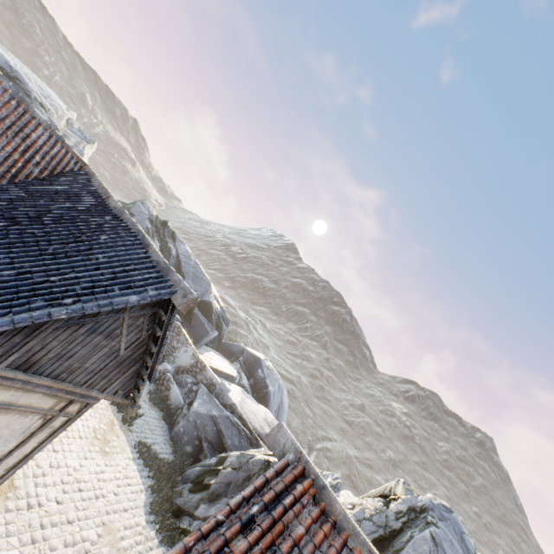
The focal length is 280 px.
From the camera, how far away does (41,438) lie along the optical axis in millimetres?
5801

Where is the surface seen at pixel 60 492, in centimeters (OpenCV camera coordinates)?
(-572, 569, 730)

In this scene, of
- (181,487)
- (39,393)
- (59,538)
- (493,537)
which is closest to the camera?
(39,393)

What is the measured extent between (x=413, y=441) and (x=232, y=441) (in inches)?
2926

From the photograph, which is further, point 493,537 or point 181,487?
point 493,537

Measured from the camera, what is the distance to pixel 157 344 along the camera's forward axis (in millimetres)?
6062

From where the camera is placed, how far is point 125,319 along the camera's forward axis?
5480 mm

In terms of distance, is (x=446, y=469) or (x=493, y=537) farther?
(x=446, y=469)

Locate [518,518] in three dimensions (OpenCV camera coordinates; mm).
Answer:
(65165, 65399, 74875)

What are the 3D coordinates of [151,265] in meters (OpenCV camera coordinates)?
(-2.64, -0.24, 5.80)

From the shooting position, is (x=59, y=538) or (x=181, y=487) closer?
(x=59, y=538)

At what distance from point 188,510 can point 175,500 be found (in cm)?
93

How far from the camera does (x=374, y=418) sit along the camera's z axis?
66.4 metres

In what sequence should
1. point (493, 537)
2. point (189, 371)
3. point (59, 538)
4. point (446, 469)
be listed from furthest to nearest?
point (446, 469) → point (493, 537) → point (189, 371) → point (59, 538)

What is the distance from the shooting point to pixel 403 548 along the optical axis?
26.6 feet

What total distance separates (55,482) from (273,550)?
7.61 metres

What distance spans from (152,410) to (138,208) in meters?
17.5

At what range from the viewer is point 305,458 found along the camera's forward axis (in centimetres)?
407

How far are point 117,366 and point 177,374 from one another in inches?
496

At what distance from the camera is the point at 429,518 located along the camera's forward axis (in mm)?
8648

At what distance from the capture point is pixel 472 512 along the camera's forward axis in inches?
2381

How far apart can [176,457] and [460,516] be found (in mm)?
70047

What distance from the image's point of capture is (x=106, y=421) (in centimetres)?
1084
